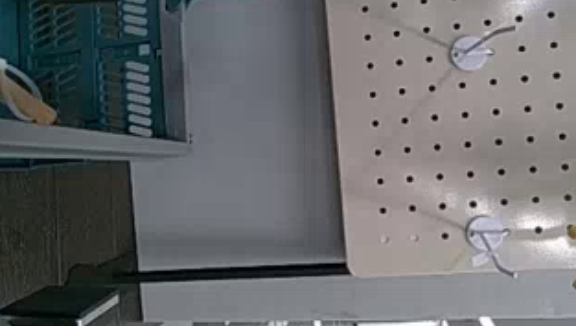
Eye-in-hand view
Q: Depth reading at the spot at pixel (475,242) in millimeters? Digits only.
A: 374
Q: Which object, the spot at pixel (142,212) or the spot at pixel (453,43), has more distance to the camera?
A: spot at pixel (142,212)
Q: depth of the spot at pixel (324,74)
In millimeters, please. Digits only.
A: 437
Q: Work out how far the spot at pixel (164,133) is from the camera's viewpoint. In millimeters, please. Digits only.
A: 320
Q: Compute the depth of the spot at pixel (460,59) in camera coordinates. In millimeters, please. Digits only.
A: 369
